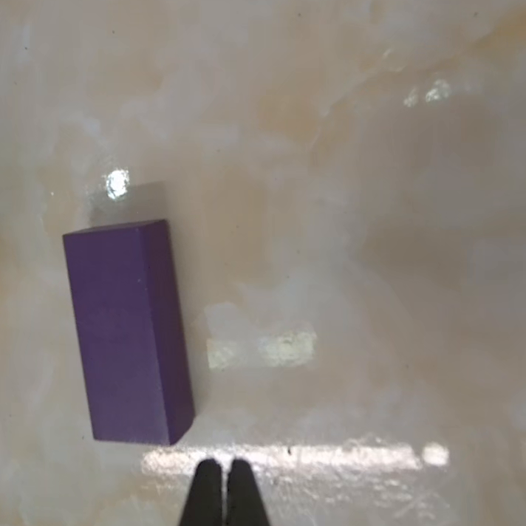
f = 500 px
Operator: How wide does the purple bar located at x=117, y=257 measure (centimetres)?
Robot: 3.2 centimetres.
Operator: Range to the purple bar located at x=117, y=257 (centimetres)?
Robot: 14.5 centimetres.
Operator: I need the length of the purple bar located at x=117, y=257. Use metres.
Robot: 0.061 metres.
